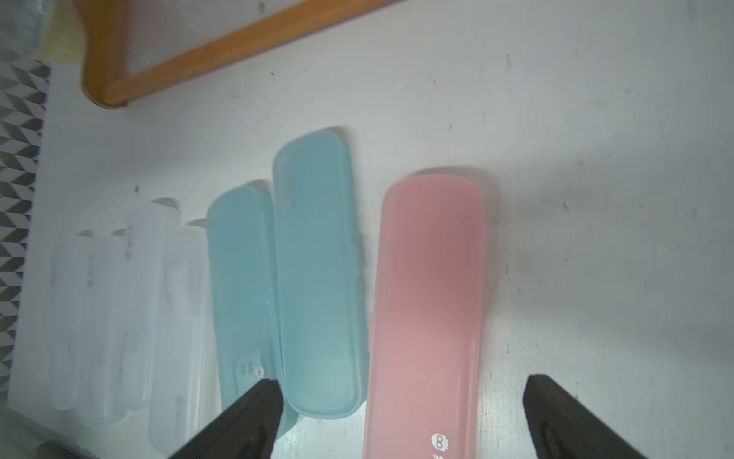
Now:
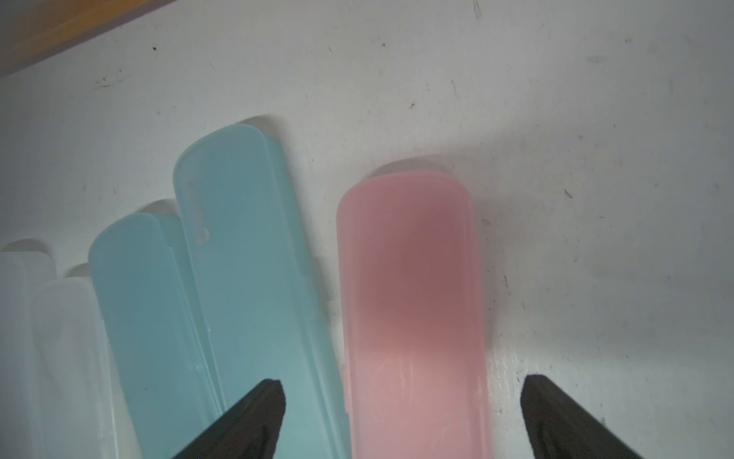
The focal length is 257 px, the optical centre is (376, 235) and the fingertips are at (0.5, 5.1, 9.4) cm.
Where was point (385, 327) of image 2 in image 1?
[406, 291]
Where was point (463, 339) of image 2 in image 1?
[465, 311]
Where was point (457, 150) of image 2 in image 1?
[480, 164]
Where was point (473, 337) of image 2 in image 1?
[473, 311]
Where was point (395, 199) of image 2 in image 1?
[427, 194]
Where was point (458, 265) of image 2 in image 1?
[468, 249]
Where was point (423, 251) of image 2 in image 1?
[443, 236]
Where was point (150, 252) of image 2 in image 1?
[248, 215]
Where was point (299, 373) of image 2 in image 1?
[339, 319]
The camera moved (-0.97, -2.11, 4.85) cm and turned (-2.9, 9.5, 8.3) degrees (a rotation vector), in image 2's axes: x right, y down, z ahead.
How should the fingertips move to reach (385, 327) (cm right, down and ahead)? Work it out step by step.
Match in image 1: (406, 291)
Lens distortion: small
With the camera's turn undone = (406, 291) rotated by (2.9, -9.5, -8.3) degrees = (370, 275)
Disparity in y = 275 - 327 = -52 px
Pixels from centre = 275 - 235 = 40 px
Depth = (focal length * move down - pixels from centre * move ahead) / disparity = (257 * (-2.11) - 40 * 4.85) / (-52) = (-542.27 - 194) / (-52) = -736.27 / (-52) = 14.2 cm
Right of the camera ≈ 0.5 cm
Down from the camera ≈ 4.7 cm
Offset = (right, down, depth) - fingertips = (0.5, 4.7, 14.2) - (0.5, 5.1, 9.4) = (0.0, -0.4, 4.8) cm
Would the fingertips close on that exact spot? no
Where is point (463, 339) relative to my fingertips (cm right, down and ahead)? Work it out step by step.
Match in image 1: (465, 311)
Lens distortion: small
With the camera's turn undone = (465, 311) rotated by (2.9, -9.5, -8.3) degrees = (427, 284)
Disparity in y = 284 - 339 = -55 px
Pixels from centre = 284 - 235 = 49 px
Depth = (focal length * move down - pixels from centre * move ahead) / disparity = (257 * (-2.11) - 49 * 4.85) / (-55) = (-542.27 - 237.65) / (-55) = -779.92 / (-55) = 14.2 cm
Right of the camera ≈ 4.8 cm
Down from the camera ≈ 5.3 cm
Offset = (right, down, depth) - fingertips = (4.8, 5.3, 14.2) - (0.5, 5.1, 9.4) = (4.3, 0.2, 4.8) cm
Would the fingertips close on that exact spot? no
